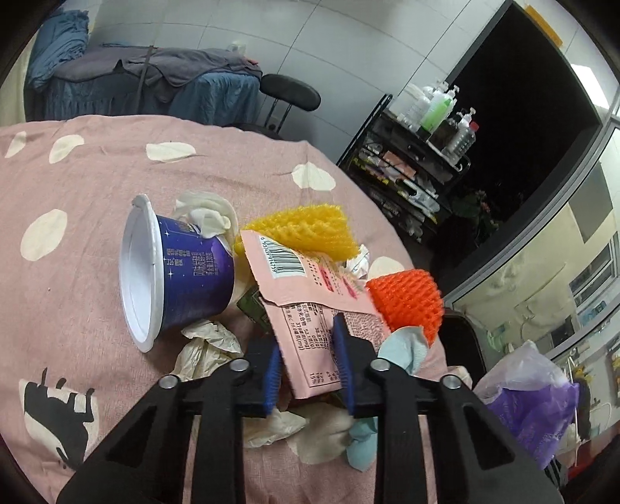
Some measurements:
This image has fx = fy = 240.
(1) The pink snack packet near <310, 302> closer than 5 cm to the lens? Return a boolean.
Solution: False
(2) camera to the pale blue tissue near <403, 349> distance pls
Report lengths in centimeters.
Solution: Depth: 13.8 cm.
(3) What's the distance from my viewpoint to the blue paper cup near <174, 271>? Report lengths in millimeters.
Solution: I'd estimate 105 mm.
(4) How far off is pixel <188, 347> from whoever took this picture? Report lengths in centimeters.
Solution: It's about 12.6 cm away.
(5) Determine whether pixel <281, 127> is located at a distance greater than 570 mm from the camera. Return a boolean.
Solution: True
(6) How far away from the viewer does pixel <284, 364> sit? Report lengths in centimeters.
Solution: That's 9.8 cm.
